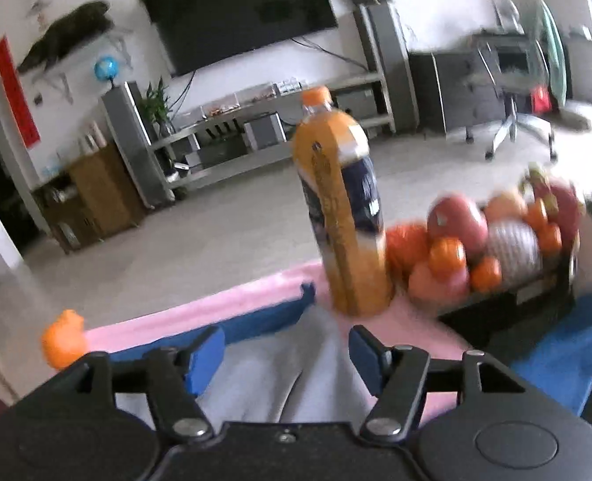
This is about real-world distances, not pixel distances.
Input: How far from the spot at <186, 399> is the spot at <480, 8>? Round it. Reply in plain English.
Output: Close to 3.0 meters.
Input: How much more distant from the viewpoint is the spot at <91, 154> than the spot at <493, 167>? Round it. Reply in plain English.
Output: The spot at <91, 154> sits 0.3 meters further back.
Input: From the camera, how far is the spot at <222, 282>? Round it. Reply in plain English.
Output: I'd say 1.3 meters.
